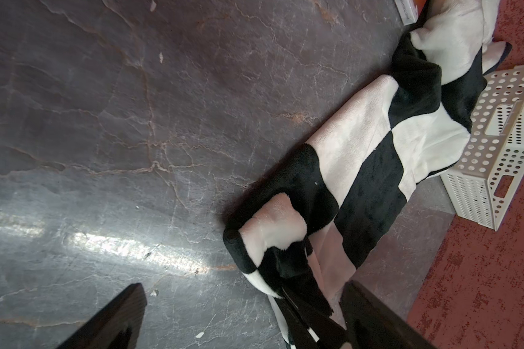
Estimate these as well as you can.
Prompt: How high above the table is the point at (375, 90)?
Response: about 1.7 centimetres

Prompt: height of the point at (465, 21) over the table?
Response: about 5.6 centimetres

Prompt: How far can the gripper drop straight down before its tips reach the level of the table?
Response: about 10.3 centimetres

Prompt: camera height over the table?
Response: about 17.0 centimetres

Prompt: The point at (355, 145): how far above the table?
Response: about 1.8 centimetres

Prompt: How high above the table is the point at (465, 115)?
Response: about 6.0 centimetres

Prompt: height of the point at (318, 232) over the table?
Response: about 1.7 centimetres

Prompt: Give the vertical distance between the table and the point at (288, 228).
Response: about 3.3 centimetres

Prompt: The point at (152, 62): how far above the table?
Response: about 0.0 centimetres

